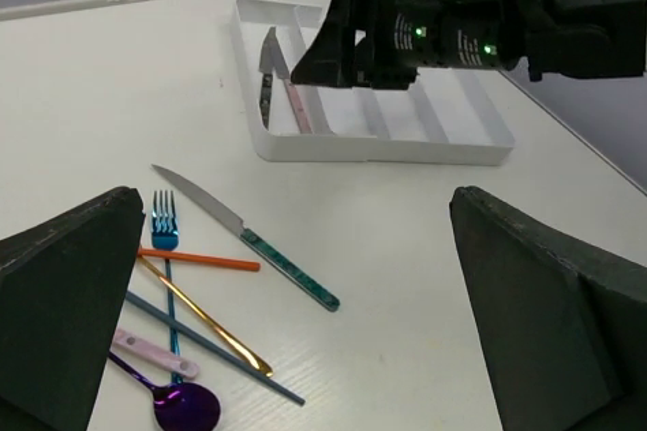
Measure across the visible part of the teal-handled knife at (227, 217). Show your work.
Real size ≈ 22.0 cm
Edges: (164, 167), (338, 306)
Size in pixels = √((338 − 164)² + (306 − 167)²) = 223 px
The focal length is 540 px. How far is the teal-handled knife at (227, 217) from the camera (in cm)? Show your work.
Distance from the camera = focal length × real size ÷ size in pixels = 540 × 22.0 ÷ 223 = 53.3 cm
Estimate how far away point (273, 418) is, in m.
0.41
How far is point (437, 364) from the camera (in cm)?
47.6
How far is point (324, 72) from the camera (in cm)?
48.2
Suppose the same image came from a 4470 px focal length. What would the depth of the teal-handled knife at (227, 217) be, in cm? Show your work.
Distance from the camera = focal length × real size ÷ size in pixels = 4470 × 22.0 ÷ 223 = 441.0 cm
